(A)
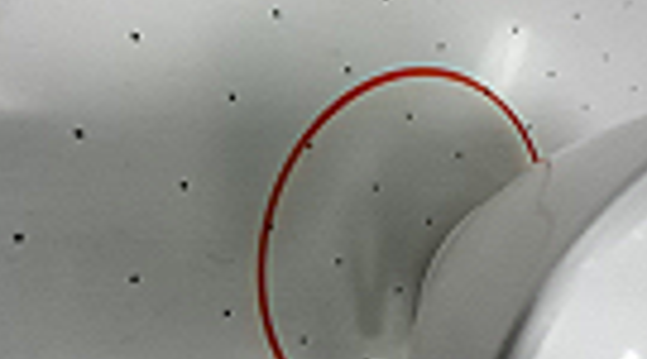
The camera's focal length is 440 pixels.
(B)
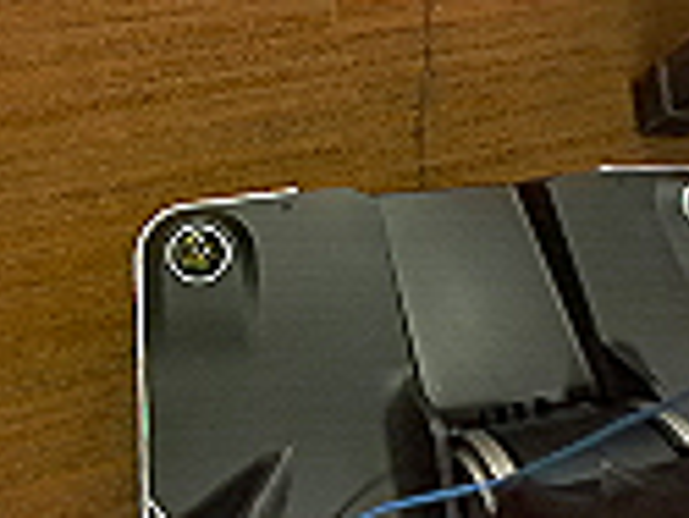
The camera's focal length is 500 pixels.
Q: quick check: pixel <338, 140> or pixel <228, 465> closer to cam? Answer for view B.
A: pixel <228, 465>
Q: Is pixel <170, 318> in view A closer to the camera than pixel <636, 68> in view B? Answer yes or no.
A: Yes.
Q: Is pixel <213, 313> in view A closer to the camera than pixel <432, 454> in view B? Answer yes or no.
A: Yes.
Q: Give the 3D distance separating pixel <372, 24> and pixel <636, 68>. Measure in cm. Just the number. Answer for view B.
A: 47.9
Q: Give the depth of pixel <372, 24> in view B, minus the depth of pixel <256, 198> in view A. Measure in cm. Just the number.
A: 71.9
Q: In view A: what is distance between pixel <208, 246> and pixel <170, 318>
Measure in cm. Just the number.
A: 2.2
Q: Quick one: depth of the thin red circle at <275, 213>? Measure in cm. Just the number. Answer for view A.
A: 12.7
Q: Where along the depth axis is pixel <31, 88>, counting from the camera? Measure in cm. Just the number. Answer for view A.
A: 10.4
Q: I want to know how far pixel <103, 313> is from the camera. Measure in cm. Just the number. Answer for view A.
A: 11.4
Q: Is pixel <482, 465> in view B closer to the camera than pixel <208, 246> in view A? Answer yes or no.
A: No.
